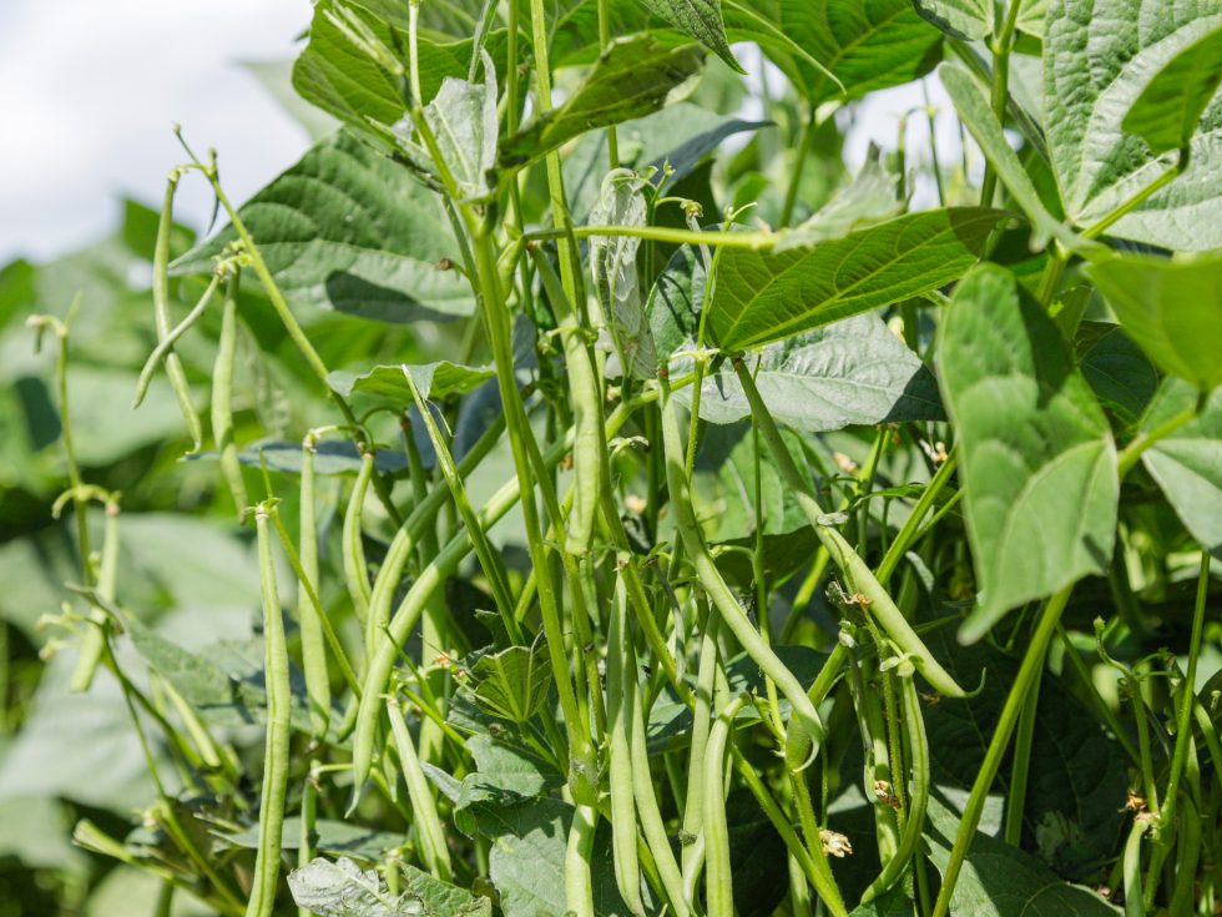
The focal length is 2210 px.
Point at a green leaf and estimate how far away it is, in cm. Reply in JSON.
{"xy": [1023, 447], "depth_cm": 46.5}
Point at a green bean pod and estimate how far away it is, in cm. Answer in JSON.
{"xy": [273, 764], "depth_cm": 60.7}
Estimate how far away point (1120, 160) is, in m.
0.559
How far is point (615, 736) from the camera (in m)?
0.551
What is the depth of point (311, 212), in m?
0.689
